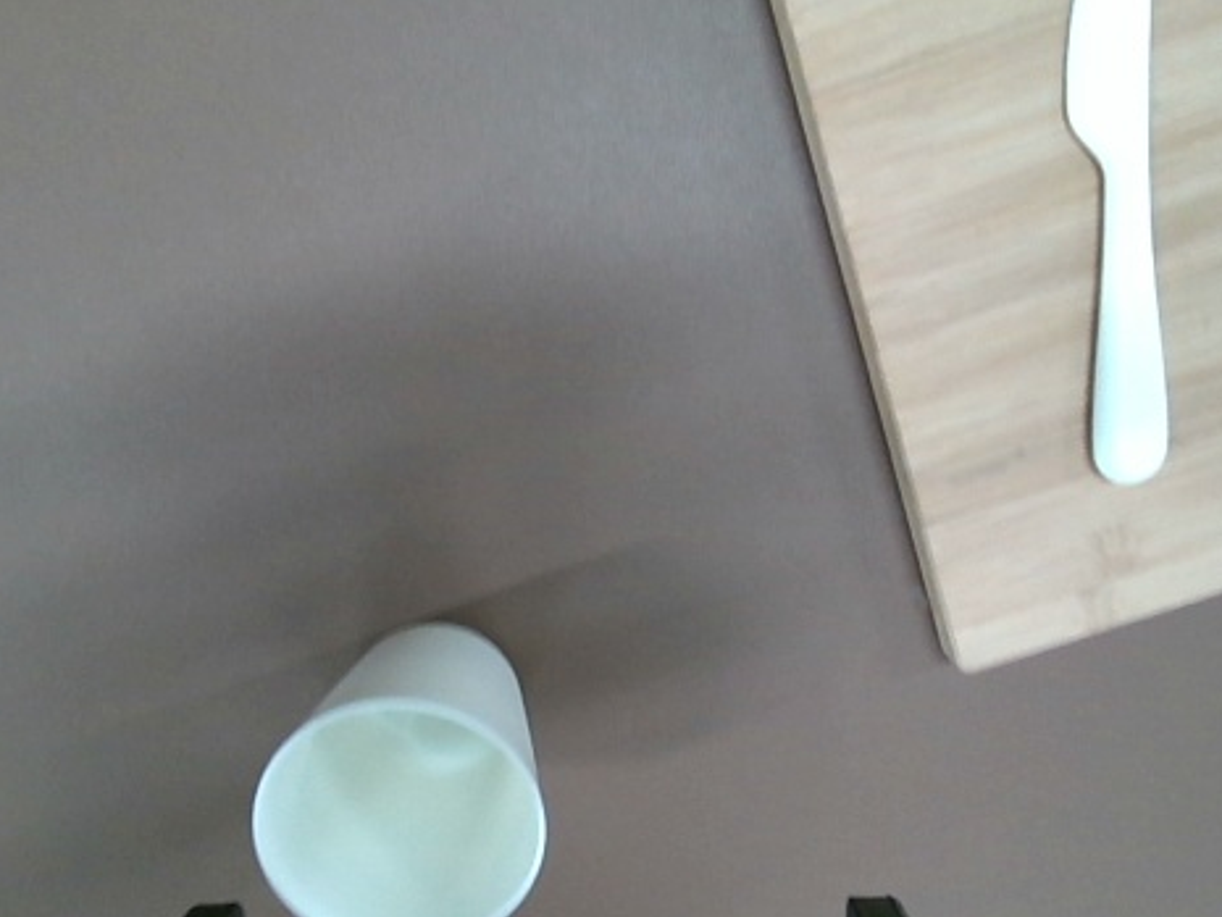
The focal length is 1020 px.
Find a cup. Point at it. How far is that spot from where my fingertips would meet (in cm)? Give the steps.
Where the fingertips would meet: pixel (545, 915), depth ~ 16.4 cm
Cup: pixel (400, 828), depth ~ 31.6 cm
Ahead = object depth - fingertip depth = 31.6 - 16.4 = 15.2 cm
Right of the fingertips ~ -5.5 cm
Down from the fingertips ~ 2.9 cm
Straight-line distance = sqrt(ahead**2 + right**2 + down**2) = sqrt(15.2**2 + (-5.5)**2 + 2.9**2) = 16.4 cm
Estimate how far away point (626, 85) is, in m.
0.29
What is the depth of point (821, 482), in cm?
32.9
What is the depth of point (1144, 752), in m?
0.36
